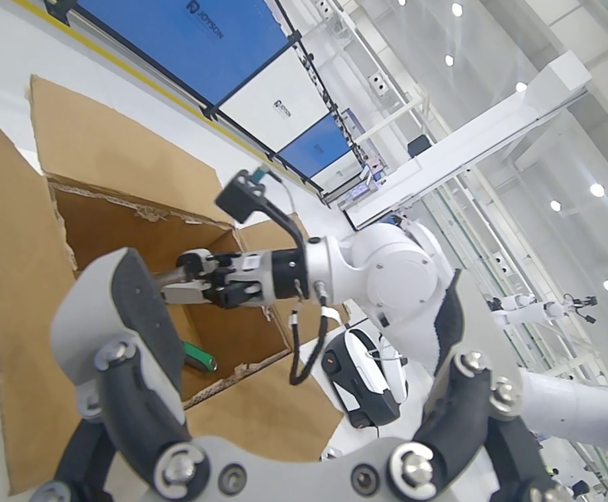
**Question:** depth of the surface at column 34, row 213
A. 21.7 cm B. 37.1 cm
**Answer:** A

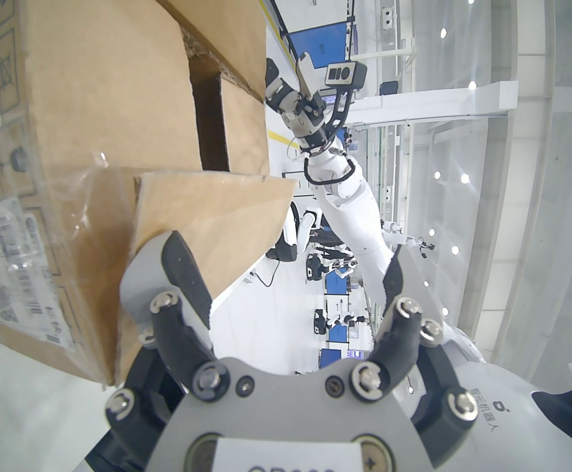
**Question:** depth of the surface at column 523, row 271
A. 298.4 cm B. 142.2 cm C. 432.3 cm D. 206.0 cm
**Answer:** C

